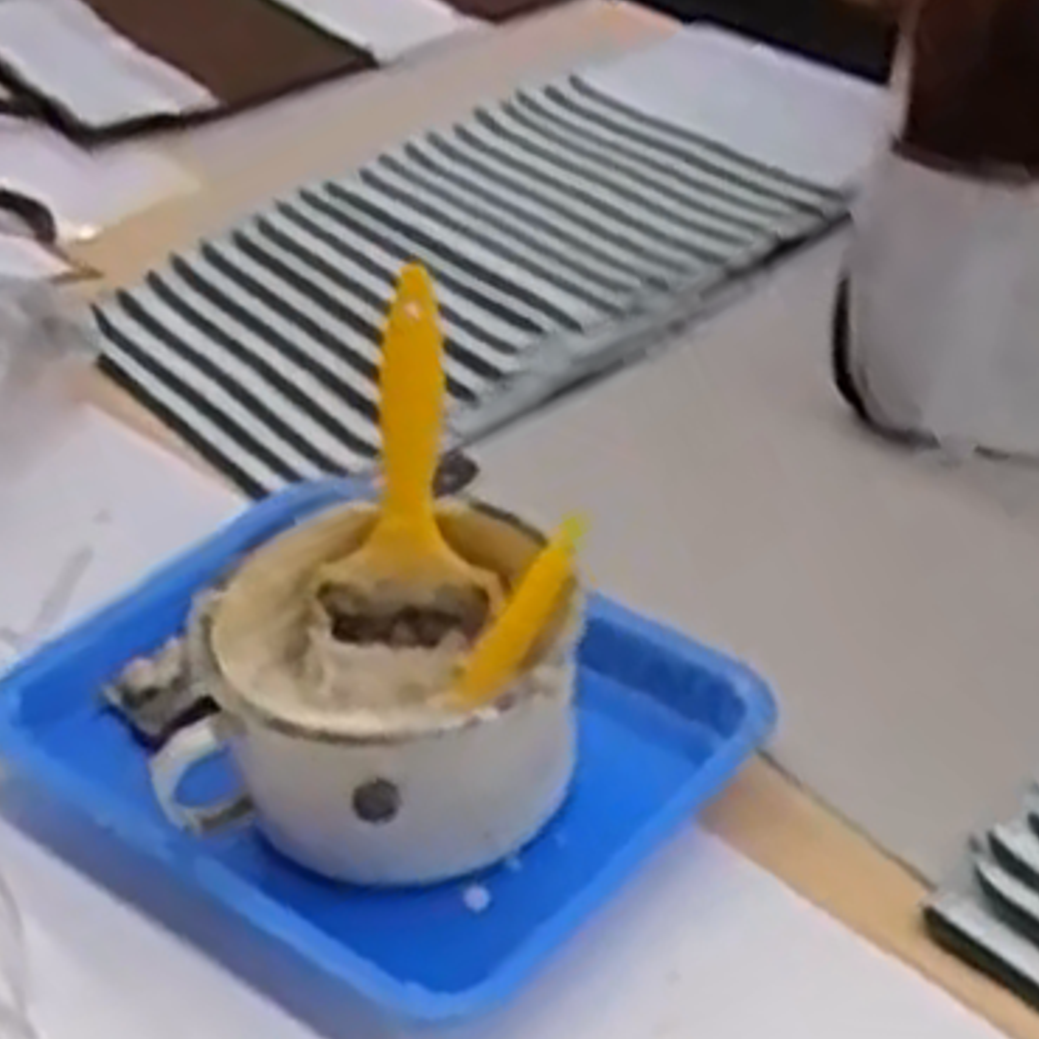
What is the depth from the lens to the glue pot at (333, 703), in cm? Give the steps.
Edge pixels: (151, 761), (577, 761)
Actual size across the line of sight ≈ 17.2 cm
Size in pixels = 577 - 151 = 426 px
Focal length ≈ 2030 px
Distance = focal length · actual size / size in pixels = 2030 · 17.2 / 426 = 82.0 cm
